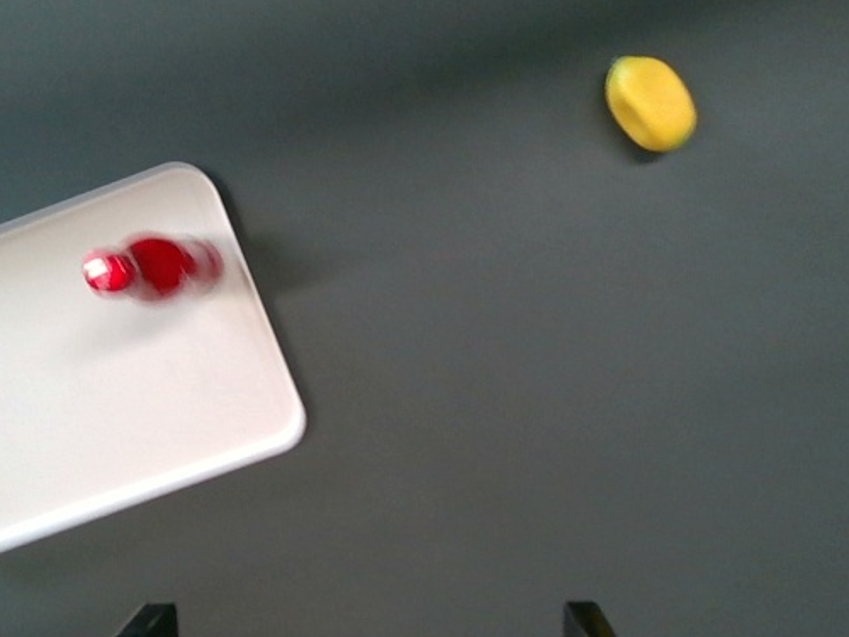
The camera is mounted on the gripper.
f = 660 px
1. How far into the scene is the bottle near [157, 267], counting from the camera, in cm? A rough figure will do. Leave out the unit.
45
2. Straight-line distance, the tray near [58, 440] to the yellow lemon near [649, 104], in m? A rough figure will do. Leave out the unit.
0.59
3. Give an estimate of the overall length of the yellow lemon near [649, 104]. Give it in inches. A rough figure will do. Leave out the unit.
3
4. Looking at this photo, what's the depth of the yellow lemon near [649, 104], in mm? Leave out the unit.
522
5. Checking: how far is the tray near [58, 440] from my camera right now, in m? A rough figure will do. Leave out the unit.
0.60
